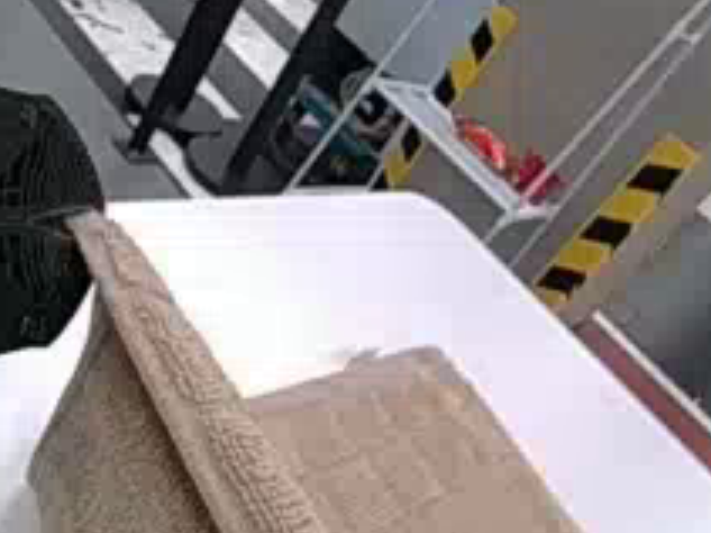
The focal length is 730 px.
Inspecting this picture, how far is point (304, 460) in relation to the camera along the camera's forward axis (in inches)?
11.45

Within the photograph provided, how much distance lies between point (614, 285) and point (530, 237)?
647mm

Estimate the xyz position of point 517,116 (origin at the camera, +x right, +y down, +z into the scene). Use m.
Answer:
(0.466, -0.436, 2.095)

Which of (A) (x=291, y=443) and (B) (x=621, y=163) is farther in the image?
(B) (x=621, y=163)

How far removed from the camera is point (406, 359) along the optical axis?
0.374 meters

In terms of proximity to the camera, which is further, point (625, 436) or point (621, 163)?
point (621, 163)

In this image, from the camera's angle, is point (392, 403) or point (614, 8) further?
point (614, 8)

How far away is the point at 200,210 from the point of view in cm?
38.1

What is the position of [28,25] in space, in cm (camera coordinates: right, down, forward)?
(-102.3, -75.4, 221.1)

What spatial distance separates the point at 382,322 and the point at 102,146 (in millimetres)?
1728

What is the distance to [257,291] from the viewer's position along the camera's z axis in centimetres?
35.7

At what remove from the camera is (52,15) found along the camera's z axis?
231.9 centimetres

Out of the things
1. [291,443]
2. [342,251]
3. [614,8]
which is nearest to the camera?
[291,443]

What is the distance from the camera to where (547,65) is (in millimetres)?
2026

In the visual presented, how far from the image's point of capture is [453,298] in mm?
459

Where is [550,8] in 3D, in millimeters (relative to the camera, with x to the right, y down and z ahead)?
(546, -724, 2006)

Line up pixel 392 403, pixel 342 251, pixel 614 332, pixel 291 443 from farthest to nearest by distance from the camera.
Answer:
pixel 614 332, pixel 342 251, pixel 392 403, pixel 291 443

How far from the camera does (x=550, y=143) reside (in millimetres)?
2043

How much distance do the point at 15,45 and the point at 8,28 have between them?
86mm

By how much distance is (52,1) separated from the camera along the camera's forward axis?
240.1cm

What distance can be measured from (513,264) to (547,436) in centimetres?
176.1

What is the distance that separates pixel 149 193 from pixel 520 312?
1546 mm

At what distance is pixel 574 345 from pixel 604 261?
64.26 inches
